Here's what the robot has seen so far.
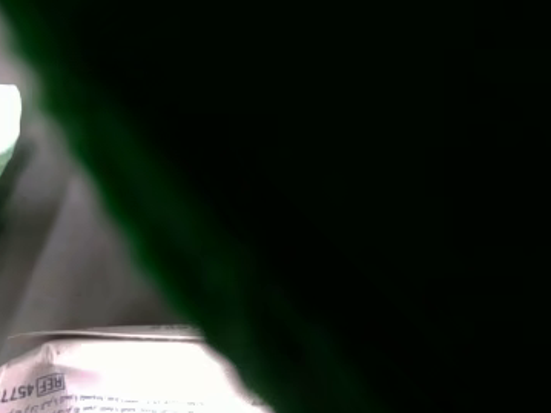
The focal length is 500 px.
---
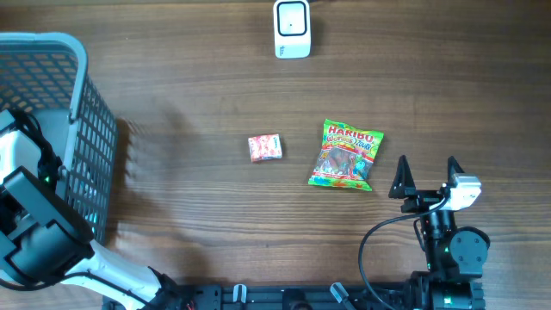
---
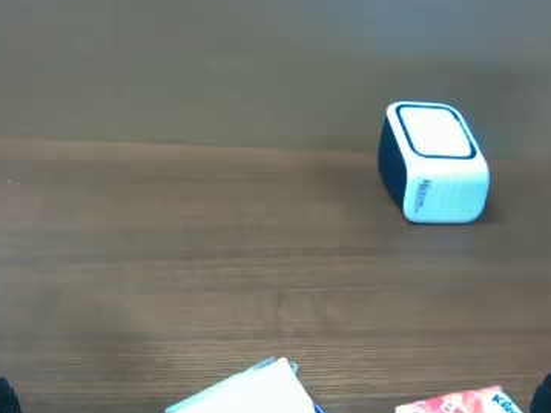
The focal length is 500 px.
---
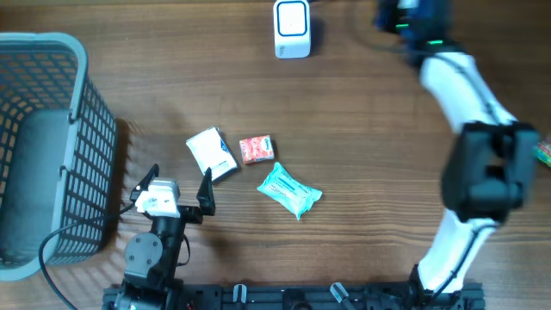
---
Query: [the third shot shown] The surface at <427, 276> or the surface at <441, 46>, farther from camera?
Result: surface at <441, 46>
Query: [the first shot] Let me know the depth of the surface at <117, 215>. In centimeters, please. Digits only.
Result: 9.6
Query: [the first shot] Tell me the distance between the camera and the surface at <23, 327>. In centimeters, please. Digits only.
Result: 9.7
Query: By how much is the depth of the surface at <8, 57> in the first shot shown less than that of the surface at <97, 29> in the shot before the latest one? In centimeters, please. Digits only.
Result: 44.7
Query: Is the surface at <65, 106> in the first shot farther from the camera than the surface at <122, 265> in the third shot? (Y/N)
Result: N
